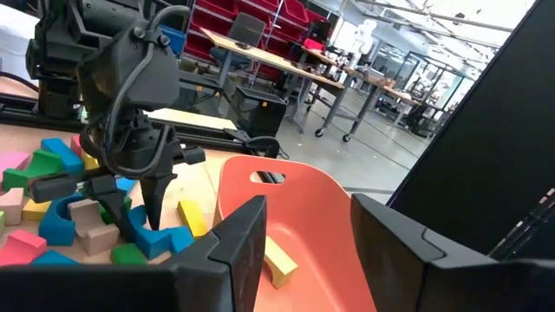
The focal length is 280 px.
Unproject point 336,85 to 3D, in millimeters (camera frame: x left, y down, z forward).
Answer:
(-682, -856, 3333)

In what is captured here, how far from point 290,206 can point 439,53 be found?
572.5 cm

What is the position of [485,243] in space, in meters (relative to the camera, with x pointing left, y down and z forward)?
(-0.785, 0.327, 1.062)

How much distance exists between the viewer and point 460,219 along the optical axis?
1162 millimetres

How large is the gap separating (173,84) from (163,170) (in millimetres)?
106

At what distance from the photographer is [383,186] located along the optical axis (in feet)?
9.459

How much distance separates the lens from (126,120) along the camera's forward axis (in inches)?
10.81

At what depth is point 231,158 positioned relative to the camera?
1.205 ft

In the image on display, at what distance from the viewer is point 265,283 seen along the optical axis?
0.357m

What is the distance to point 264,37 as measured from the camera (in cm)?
359.8

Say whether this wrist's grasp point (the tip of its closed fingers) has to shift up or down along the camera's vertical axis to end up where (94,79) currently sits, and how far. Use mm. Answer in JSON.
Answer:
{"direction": "up", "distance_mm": 90}

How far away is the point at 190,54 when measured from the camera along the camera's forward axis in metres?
3.517

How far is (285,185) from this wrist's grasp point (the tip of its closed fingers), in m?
0.331

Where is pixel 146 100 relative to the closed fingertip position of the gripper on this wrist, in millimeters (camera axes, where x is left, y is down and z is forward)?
(127, -68, 136)

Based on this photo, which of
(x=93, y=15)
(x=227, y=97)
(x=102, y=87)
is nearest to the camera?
(x=102, y=87)

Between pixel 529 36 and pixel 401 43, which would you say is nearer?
pixel 529 36

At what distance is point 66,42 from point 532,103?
4.439ft

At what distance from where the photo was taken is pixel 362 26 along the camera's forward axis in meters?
3.186

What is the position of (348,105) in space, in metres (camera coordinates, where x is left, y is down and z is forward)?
(-1.055, -0.801, 4.311)

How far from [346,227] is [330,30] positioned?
3.791 meters

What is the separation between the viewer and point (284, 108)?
8.119 feet

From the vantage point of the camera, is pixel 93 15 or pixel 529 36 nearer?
pixel 93 15

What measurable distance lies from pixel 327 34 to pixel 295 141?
5.488 feet

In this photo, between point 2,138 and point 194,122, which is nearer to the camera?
point 2,138

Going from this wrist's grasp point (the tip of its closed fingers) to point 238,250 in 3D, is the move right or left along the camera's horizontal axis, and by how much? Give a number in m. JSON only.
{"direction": "left", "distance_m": 0.021}

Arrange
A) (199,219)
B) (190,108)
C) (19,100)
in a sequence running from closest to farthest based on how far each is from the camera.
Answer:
(199,219)
(19,100)
(190,108)

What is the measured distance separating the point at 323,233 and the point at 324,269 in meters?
0.050
